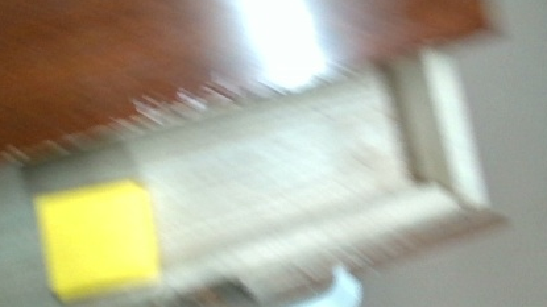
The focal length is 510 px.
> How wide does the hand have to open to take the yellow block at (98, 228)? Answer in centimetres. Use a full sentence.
For the yellow block at (98, 228), the width is 5.5 centimetres.
